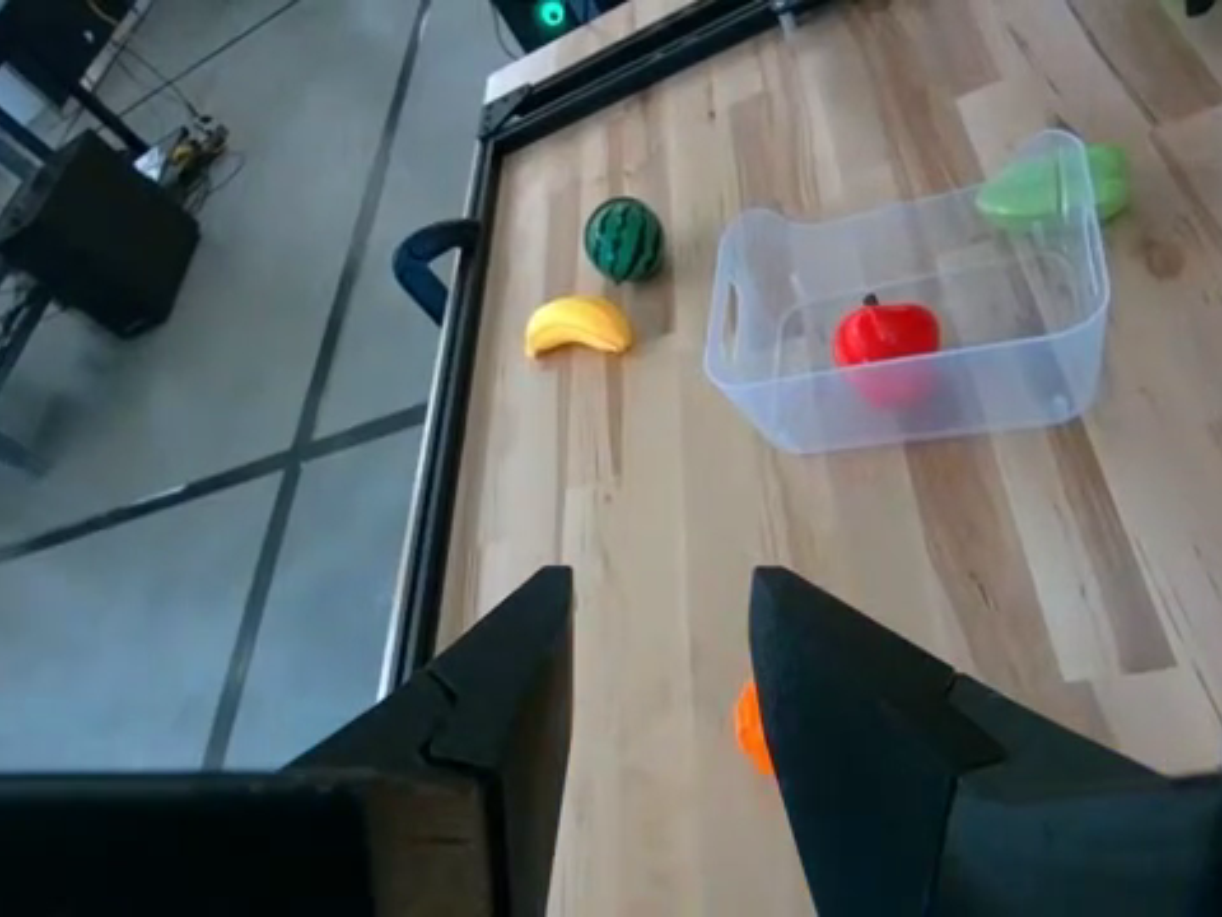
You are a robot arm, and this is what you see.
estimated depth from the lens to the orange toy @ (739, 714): 42 centimeters
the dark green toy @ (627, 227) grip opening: 6 centimeters
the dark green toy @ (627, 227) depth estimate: 61 centimeters
